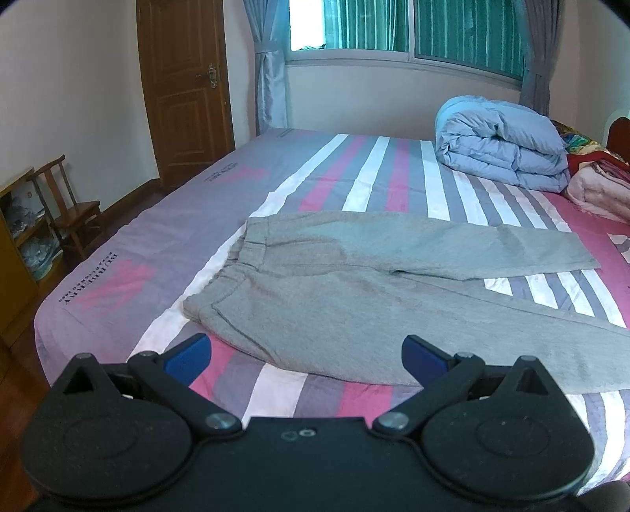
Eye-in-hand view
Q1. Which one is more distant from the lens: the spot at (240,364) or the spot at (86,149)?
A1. It would be the spot at (86,149).

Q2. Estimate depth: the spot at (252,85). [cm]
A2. Its depth is about 165.0 cm.

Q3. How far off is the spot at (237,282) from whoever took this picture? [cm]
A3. Its depth is about 45.2 cm.

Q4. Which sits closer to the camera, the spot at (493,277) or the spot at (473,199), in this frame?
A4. Pretty sure it's the spot at (493,277).

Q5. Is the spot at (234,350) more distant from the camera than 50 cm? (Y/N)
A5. N

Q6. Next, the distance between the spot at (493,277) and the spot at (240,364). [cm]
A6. Straight line: 45.1 cm.

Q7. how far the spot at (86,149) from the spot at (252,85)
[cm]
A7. roughly 134.3 cm

